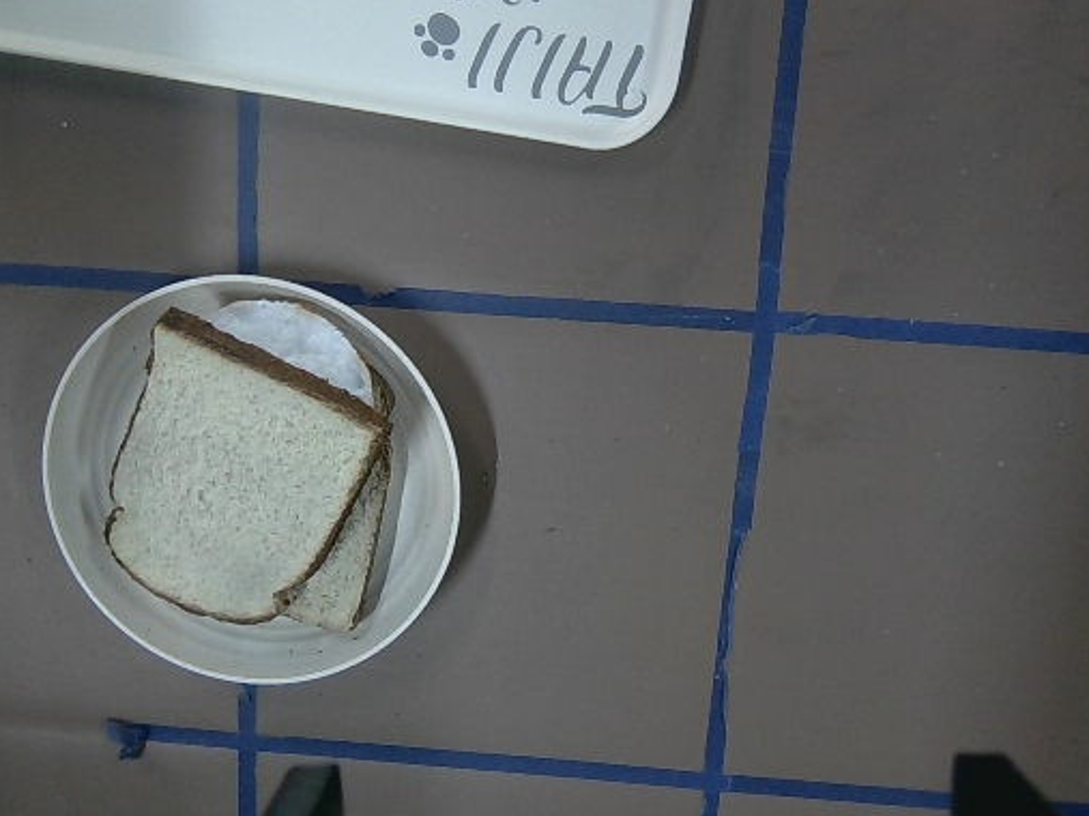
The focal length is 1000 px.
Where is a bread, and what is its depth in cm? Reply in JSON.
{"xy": [245, 458], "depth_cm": 44.9}
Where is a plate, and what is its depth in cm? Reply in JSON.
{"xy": [102, 383], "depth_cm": 47.4}
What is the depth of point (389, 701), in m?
0.52
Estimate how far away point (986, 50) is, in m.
0.44
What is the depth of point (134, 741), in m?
0.53
